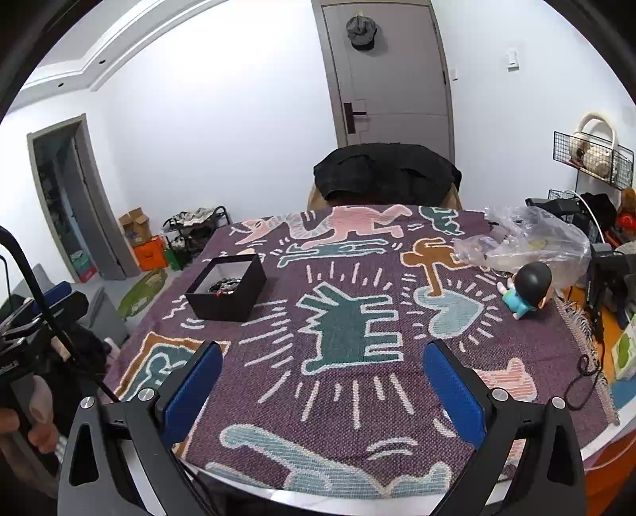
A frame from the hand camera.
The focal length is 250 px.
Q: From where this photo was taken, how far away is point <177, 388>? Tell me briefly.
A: I'd estimate 0.2 ft.
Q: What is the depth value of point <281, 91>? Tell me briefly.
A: Roughly 4.6 ft from the viewpoint.
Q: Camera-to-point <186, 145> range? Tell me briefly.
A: 5.4 ft.
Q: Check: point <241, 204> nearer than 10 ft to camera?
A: yes
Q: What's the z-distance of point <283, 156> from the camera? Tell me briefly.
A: I'd estimate 5.6 ft.
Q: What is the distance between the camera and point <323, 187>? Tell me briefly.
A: It's roughly 2.5 ft from the lens.
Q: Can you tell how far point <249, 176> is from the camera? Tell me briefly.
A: It's about 5.9 ft away.
